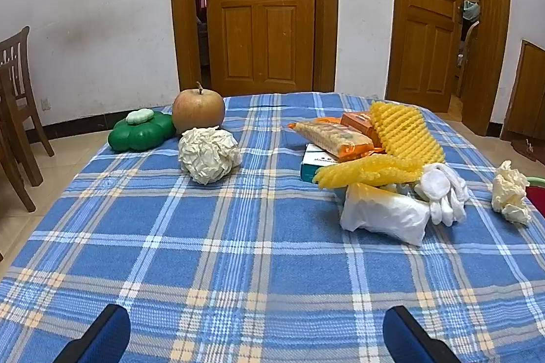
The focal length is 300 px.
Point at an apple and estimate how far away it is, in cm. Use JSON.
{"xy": [199, 109], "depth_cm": 33.7}
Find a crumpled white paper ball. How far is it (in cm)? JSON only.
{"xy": [209, 154], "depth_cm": 26.4}
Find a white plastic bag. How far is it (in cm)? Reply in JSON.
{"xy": [385, 214], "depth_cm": 20.8}
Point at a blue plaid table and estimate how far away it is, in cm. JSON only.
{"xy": [252, 269], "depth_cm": 20.0}
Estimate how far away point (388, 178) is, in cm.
19.9
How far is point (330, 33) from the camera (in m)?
1.531
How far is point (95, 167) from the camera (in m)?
0.326
